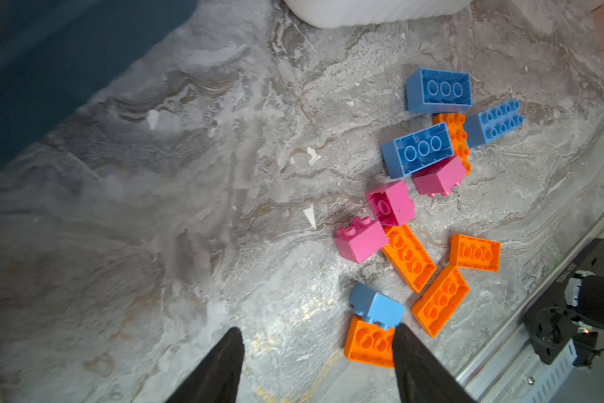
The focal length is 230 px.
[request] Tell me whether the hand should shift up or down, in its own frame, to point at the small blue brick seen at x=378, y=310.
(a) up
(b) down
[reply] (b)
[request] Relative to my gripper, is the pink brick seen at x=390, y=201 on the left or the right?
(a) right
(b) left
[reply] (a)
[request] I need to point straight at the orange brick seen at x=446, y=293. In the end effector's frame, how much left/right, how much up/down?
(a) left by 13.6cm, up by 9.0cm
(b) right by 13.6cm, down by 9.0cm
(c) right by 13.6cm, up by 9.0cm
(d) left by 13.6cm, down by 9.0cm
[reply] (b)
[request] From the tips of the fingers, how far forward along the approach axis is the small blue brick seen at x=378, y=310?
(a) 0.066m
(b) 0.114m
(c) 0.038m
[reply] (a)
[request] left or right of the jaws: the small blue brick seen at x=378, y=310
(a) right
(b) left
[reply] (a)
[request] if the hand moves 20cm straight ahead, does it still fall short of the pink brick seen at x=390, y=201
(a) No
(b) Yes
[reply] (a)
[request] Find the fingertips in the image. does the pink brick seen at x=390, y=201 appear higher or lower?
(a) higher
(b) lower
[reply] (a)
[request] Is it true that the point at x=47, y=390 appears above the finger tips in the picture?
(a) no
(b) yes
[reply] (a)
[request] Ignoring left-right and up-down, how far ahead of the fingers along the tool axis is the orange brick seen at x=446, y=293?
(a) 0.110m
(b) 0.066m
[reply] (a)
